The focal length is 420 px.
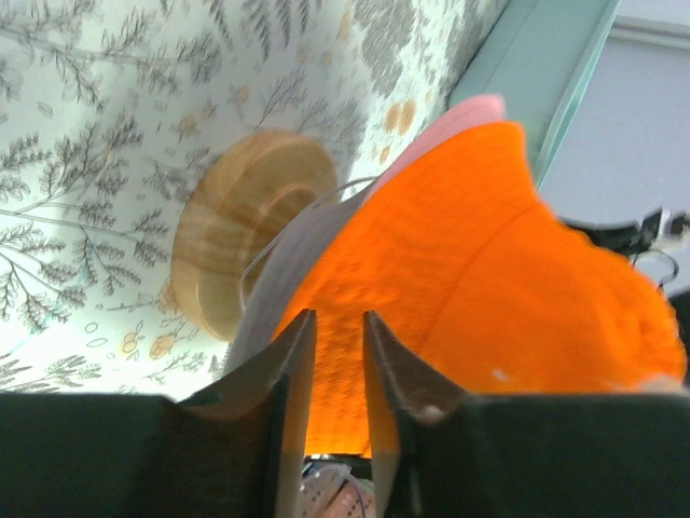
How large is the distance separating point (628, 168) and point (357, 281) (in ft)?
2.59

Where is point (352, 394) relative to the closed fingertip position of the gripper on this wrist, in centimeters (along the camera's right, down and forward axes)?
(0.5, 3.6, 2.6)

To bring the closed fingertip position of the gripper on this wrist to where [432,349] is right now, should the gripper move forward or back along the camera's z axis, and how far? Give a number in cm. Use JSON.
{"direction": "forward", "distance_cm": 2.3}

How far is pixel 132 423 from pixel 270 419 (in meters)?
0.04

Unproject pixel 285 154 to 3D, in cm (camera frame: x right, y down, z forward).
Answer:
(-3.9, -6.9, 26.2)

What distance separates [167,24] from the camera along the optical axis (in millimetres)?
185

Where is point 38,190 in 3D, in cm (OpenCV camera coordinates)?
(-12.4, -3.0, 16.6)

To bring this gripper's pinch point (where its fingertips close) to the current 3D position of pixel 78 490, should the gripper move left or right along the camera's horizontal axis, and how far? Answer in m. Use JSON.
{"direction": "left", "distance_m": 0.016}

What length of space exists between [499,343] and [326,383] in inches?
2.88

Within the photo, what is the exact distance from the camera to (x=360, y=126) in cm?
37.9

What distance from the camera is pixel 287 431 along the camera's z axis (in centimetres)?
9.0

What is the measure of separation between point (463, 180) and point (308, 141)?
12.4 centimetres

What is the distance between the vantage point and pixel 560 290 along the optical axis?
7.12 inches

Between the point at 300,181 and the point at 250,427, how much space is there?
0.787ft

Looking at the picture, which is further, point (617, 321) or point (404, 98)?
point (404, 98)

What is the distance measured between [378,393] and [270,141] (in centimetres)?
19.5

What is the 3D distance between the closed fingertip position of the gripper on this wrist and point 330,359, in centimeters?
2.8

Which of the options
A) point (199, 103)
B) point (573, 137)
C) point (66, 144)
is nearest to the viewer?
point (66, 144)

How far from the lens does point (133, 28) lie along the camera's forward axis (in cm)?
17.3

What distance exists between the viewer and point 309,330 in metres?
0.14

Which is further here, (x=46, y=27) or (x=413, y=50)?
(x=413, y=50)

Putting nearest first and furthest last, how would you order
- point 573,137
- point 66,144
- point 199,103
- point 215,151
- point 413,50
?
point 66,144 < point 199,103 < point 215,151 < point 413,50 < point 573,137

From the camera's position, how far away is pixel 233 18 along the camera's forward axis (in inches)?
8.46

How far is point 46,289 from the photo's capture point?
18.5 centimetres

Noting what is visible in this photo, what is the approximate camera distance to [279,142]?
257 mm

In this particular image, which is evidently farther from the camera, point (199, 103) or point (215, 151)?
point (215, 151)

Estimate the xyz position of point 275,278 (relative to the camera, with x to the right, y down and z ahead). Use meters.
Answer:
(-0.032, 0.006, 0.183)
